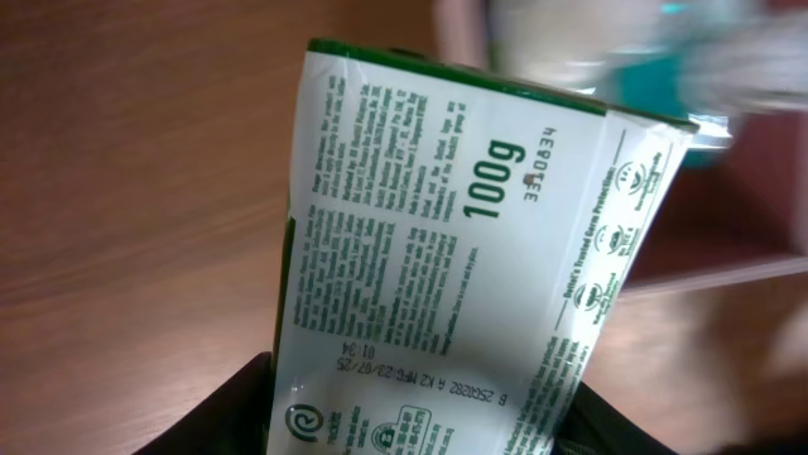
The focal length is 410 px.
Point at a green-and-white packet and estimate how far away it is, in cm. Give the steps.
Pixel: (481, 182)
Endpoints: (287, 245), (607, 311)
Span in pixels = √((607 − 287)² + (311 − 245)²) = 327 px
Physical span ≈ 5.3 cm
Depth = focal length × physical span / span in pixels = 410 × 5.3 / 327 = 6.6 cm
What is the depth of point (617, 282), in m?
0.065
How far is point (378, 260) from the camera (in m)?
0.066
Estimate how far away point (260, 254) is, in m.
0.316
